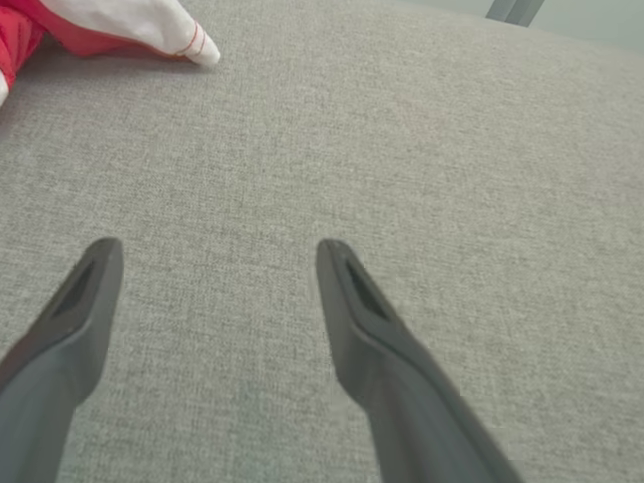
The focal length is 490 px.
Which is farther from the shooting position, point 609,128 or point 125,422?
point 609,128

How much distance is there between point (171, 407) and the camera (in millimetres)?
124

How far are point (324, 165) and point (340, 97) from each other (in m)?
0.05

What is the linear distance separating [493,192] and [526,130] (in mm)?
56

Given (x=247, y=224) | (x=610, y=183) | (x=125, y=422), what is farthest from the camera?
(x=610, y=183)

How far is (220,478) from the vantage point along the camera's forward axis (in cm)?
11.9

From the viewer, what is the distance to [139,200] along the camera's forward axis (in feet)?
0.53

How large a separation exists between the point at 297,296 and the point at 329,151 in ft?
0.24

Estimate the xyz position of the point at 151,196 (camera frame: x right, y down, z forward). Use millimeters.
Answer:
(-59, -16, 164)

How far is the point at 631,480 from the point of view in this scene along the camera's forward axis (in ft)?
0.50

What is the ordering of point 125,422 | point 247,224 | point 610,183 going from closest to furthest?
point 125,422 < point 247,224 < point 610,183

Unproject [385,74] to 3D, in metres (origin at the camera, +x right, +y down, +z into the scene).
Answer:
(0.031, -0.084, 0.256)

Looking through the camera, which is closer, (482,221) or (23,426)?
(23,426)

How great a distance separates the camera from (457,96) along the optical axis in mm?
258

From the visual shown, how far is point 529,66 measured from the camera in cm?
29.8

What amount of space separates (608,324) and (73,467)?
0.17 metres

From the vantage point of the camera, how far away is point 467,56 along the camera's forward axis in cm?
29.0

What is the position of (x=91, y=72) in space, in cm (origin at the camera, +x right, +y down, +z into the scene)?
(-9.9, -7.5, 19.8)

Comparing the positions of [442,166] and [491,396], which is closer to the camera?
[491,396]

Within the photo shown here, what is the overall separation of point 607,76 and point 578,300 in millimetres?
183

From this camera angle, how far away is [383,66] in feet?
0.85

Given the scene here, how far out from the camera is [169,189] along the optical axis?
6.61 inches

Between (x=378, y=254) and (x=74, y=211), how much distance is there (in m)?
0.10
